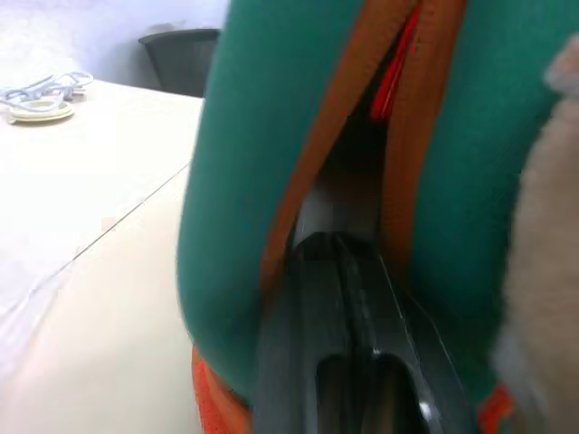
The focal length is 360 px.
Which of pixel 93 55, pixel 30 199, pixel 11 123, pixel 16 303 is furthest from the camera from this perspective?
pixel 93 55

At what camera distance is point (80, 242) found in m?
0.343

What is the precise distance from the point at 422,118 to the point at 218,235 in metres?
0.043

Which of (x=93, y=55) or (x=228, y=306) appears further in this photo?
(x=93, y=55)

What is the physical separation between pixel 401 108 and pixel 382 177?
1.8 cm

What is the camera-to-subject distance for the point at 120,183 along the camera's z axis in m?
0.440

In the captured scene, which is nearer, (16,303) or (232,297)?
(232,297)

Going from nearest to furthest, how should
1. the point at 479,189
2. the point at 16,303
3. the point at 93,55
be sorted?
1. the point at 479,189
2. the point at 16,303
3. the point at 93,55

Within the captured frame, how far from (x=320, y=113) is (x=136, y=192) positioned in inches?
16.33

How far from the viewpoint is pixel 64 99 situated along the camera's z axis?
655 millimetres

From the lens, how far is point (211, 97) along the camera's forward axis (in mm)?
63

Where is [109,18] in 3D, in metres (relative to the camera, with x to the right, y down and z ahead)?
(-0.415, -0.464, 0.814)

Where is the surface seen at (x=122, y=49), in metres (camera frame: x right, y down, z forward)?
(-0.407, -0.415, 0.861)

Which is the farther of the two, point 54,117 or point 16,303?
point 54,117

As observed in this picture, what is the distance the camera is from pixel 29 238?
1.114 ft

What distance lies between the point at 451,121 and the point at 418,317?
34 millimetres

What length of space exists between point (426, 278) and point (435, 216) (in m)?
0.013

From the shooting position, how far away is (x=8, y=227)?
0.349 meters

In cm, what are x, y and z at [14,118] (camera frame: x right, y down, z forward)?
(-44.6, -16.3, 57.2)

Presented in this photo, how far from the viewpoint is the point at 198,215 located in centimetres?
6.8

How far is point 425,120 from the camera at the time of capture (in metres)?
0.063

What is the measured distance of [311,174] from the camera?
0.064 m
